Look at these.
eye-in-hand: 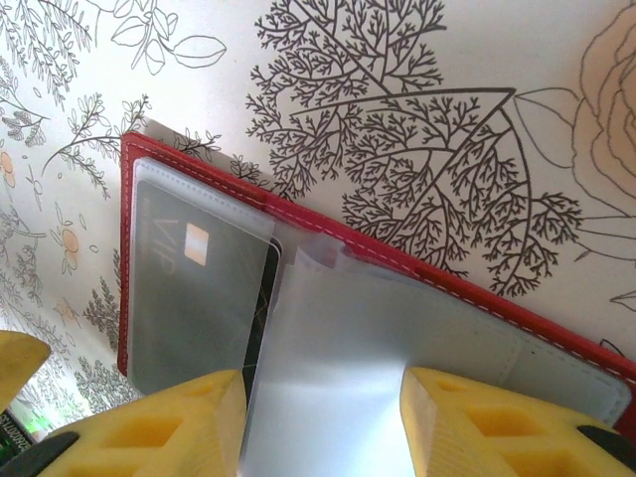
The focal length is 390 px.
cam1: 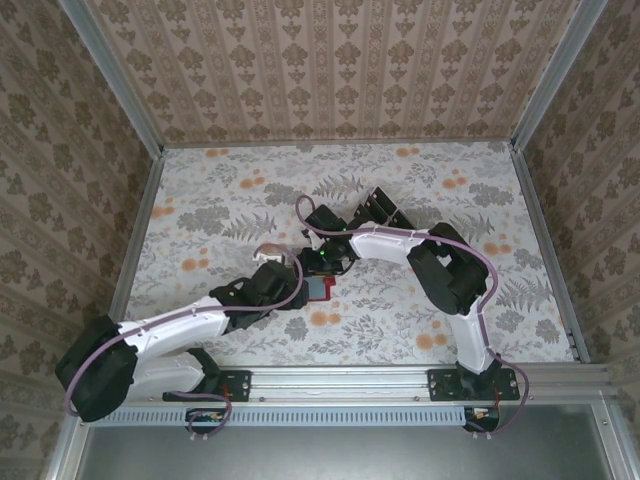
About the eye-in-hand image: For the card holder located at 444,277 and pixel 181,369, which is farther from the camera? pixel 181,369
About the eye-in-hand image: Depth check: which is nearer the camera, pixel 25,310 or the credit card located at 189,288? the credit card located at 189,288
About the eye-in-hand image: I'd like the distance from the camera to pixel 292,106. 95 millimeters
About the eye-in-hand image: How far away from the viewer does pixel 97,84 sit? 134 millimeters
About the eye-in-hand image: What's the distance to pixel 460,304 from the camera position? 81 millimeters
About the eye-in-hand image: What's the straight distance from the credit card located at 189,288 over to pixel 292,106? 62 millimeters
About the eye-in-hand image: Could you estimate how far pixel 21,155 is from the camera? 179 millimeters
